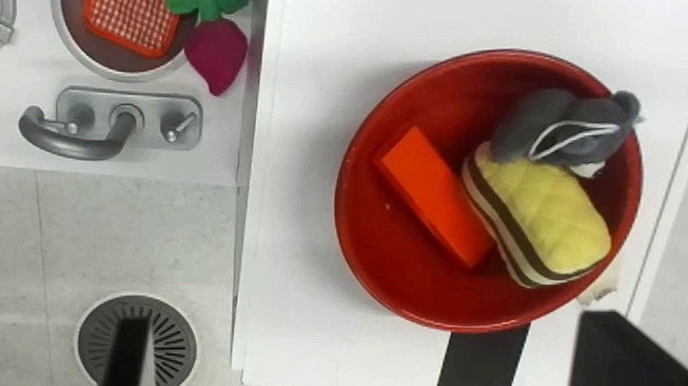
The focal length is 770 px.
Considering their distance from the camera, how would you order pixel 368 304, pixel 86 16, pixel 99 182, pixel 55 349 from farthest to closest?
1. pixel 55 349
2. pixel 99 182
3. pixel 86 16
4. pixel 368 304

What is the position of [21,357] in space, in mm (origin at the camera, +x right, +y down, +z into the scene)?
(-633, 322, 1430)

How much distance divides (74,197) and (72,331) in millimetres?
280

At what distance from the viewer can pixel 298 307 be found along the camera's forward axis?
50.2 cm

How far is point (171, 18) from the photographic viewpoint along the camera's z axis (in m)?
0.823

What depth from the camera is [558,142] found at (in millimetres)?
398

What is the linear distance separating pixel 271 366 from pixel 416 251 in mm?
125

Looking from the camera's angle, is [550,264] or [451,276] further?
[451,276]

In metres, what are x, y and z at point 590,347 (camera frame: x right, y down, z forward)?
(0.049, 0.032, 0.164)

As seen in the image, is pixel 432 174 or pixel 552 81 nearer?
pixel 552 81

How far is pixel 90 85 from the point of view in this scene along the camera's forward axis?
0.817m

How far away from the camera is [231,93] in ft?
2.740

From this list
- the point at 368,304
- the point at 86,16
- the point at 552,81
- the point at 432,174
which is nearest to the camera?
the point at 552,81

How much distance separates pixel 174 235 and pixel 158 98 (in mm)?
594

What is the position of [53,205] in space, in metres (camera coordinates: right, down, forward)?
(-0.521, 0.020, 1.336)

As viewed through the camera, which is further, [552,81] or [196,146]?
[196,146]

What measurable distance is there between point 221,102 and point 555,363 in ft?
1.505

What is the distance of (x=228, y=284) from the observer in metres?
1.428

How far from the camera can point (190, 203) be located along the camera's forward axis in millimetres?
1365

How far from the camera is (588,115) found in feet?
1.317

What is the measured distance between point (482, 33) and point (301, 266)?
0.173 m

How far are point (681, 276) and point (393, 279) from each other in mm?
1230

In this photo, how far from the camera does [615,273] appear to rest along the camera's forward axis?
51.2cm
